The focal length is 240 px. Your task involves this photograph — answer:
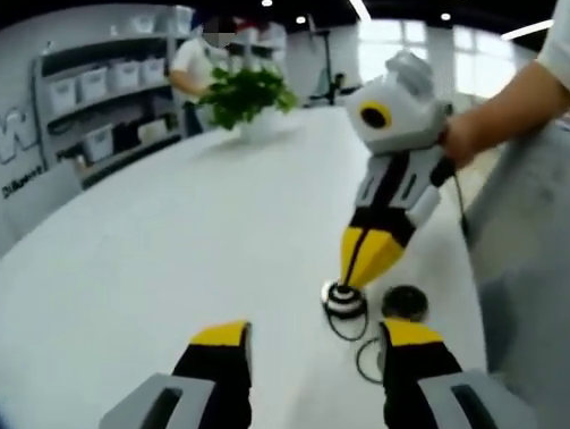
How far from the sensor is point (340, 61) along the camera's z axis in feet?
13.92

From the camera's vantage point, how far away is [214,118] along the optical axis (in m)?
0.80

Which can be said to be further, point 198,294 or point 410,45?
point 410,45

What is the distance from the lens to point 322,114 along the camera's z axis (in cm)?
140.8

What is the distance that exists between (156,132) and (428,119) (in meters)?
2.66

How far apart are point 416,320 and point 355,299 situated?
0.06m

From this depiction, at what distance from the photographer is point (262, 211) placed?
396mm

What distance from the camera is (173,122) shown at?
2528mm

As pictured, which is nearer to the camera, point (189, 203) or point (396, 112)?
point (396, 112)

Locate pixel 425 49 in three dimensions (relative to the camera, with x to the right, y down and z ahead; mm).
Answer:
(2712, -3335, 3379)

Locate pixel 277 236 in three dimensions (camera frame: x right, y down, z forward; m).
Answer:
(-0.011, 0.030, 0.330)

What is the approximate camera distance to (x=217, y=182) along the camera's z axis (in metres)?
0.55

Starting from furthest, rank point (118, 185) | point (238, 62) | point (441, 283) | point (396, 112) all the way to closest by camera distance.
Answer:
point (238, 62) > point (118, 185) > point (441, 283) > point (396, 112)

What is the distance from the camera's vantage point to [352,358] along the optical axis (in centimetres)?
16.5

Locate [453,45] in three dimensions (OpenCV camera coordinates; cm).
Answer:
(326.5, -341.1, 304.1)

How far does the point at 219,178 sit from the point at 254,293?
1.277 ft

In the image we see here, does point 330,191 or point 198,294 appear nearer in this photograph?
point 198,294

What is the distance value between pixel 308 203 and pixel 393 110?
0.823ft

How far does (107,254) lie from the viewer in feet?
1.12

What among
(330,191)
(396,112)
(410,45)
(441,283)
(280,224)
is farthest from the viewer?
(410,45)

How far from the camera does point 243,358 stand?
79 millimetres

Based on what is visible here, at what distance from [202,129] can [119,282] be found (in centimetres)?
135.7

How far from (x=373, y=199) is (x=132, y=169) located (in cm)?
101.9
